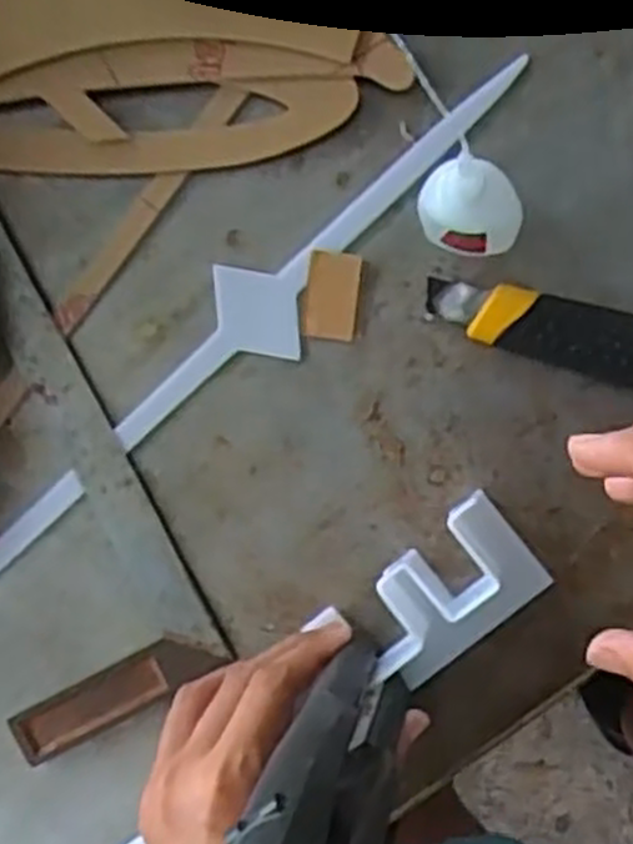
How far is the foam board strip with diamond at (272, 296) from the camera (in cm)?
45.4
